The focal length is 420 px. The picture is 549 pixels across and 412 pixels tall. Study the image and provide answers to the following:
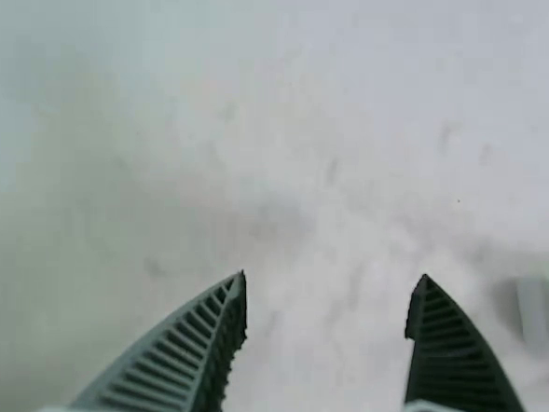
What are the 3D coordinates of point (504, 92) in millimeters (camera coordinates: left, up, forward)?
(-105, 52, 194)

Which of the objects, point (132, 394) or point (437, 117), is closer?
point (132, 394)

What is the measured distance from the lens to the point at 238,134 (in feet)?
0.625

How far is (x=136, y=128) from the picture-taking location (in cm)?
19.1

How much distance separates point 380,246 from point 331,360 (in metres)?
0.051

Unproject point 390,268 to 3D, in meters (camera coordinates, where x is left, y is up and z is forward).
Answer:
(-0.048, -0.026, 0.177)

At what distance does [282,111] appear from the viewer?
19.3 centimetres

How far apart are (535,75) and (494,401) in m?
0.170

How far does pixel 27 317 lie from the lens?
0.569 feet

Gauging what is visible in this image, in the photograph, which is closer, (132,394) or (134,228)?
(132,394)

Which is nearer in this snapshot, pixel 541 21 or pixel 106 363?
pixel 106 363

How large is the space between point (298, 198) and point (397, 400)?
3.54 inches

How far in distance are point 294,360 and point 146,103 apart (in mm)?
130

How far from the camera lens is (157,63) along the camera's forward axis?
198 millimetres

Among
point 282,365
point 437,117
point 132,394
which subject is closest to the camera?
point 132,394

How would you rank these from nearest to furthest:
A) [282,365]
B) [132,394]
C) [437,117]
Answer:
1. [132,394]
2. [282,365]
3. [437,117]

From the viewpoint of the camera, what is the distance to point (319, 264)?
178 millimetres

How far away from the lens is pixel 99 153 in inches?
7.42

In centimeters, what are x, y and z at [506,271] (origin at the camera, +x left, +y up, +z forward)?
(-9.6, -2.7, 17.7)

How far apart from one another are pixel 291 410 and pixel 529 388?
3.72 inches

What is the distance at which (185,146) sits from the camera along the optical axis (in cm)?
18.9

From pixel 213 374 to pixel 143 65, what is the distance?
0.508 ft

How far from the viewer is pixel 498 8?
0.204m
